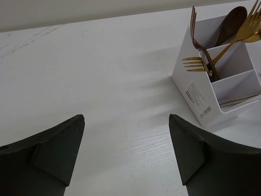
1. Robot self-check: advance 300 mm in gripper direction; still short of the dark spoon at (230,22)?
no
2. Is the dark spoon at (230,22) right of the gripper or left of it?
Right, no doubt.
